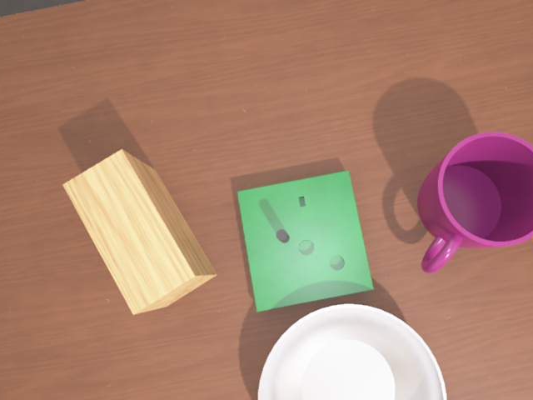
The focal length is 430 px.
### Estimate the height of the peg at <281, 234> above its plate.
36 mm

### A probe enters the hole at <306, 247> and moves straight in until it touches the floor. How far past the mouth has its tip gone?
6 mm

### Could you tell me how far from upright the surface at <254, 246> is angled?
90°

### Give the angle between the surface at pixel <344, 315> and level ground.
47°

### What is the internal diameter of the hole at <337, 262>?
14 mm

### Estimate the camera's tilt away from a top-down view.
11°

